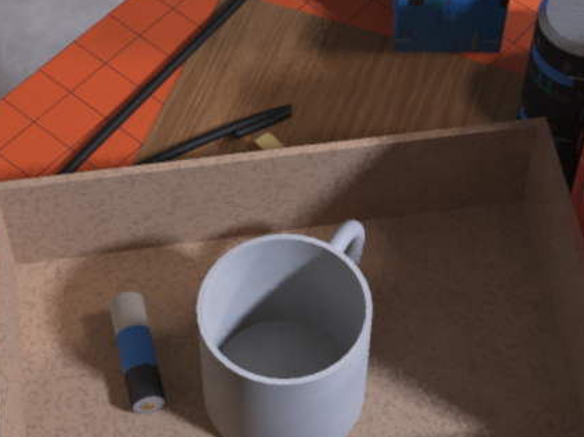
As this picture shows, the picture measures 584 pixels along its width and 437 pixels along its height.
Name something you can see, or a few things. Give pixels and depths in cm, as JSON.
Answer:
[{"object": "mug", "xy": [286, 334], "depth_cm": 85.1}, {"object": "can", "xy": [573, 61], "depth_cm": 80.8}, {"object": "battery", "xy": [137, 353], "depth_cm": 82.8}]

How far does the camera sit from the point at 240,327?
0.848m

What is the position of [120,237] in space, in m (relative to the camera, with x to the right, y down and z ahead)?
(-0.094, 0.011, 0.874)

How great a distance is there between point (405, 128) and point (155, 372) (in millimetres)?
224

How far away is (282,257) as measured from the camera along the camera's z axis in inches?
31.67

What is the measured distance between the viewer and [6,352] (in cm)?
76.8

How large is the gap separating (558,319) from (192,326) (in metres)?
0.200

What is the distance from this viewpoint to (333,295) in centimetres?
81.9

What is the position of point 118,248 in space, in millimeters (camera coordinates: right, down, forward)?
(-97, 17, 882)

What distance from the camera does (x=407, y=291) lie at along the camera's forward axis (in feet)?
2.859

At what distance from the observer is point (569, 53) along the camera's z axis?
805 millimetres

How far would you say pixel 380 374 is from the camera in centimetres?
84.2

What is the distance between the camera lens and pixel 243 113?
0.944m
